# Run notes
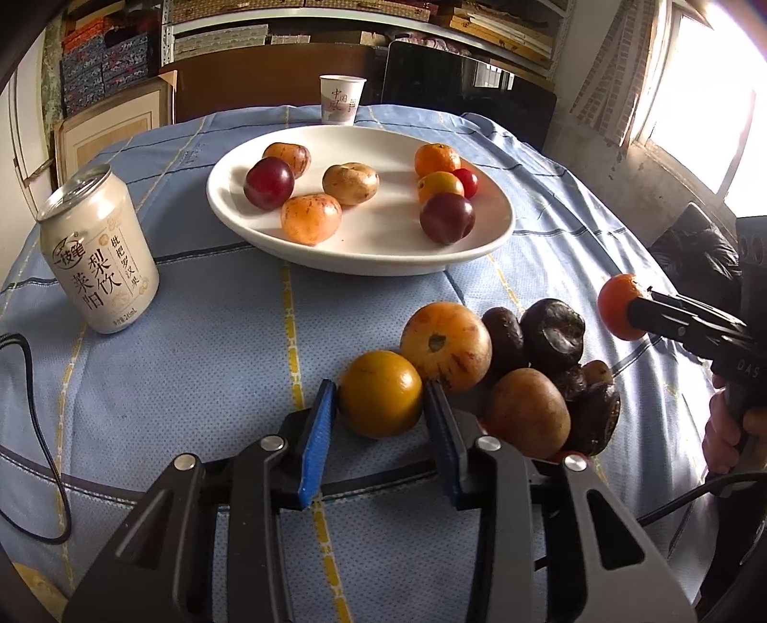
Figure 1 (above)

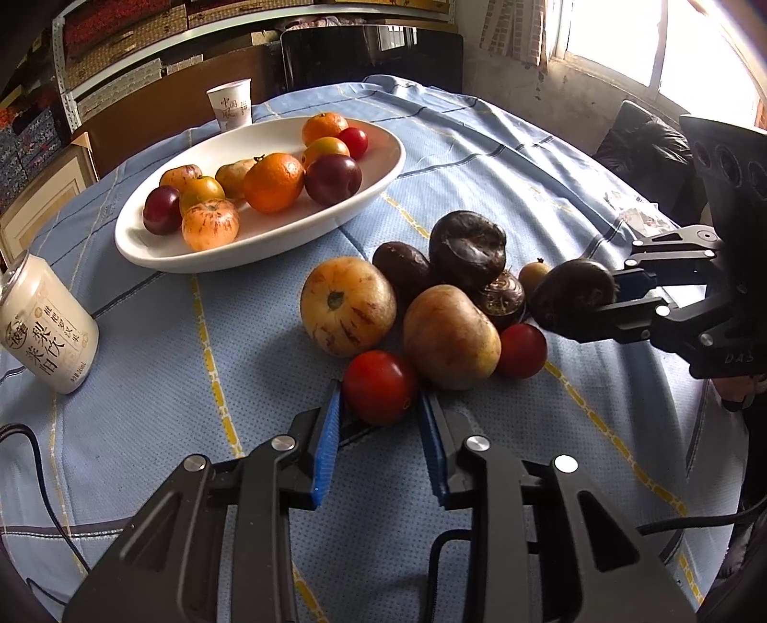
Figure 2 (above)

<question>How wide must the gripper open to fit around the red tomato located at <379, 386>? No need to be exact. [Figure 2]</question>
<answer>29 mm</answer>
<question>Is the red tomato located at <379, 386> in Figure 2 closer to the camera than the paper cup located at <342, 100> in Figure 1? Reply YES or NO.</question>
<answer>YES</answer>
